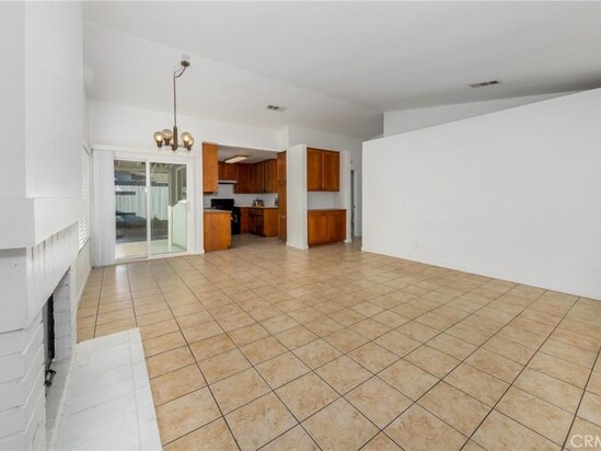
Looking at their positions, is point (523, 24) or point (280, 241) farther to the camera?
point (280, 241)

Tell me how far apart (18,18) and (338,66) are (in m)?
3.63

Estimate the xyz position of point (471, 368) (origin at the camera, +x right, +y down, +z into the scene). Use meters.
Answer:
(1.24, 1.04, 1.98)

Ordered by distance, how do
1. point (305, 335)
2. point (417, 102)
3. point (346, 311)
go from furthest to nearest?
point (417, 102)
point (346, 311)
point (305, 335)

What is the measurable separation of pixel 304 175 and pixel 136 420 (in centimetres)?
552

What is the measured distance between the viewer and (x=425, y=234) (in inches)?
200

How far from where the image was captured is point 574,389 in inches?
70.2

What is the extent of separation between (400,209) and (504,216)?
1769mm

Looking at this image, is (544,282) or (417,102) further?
(417,102)

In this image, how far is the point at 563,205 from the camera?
140 inches

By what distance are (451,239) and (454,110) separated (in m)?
2.57

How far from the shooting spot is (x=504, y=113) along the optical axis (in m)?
4.01

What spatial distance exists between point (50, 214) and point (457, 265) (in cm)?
516

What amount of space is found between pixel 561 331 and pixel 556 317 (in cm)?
36

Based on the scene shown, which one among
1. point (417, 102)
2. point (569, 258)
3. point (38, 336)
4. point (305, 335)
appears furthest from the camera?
point (417, 102)

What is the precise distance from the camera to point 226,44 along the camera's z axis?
314 centimetres

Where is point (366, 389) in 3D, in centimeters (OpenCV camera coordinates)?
(42, 106, 176)

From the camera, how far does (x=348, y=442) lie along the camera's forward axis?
1386 millimetres

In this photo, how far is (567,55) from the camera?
321 centimetres

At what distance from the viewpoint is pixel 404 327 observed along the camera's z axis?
2.57 meters

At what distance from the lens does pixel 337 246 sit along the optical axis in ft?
22.1

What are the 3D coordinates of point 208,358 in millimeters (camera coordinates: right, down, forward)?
(-712, 1027, 2084)

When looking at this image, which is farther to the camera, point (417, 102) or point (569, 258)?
point (417, 102)
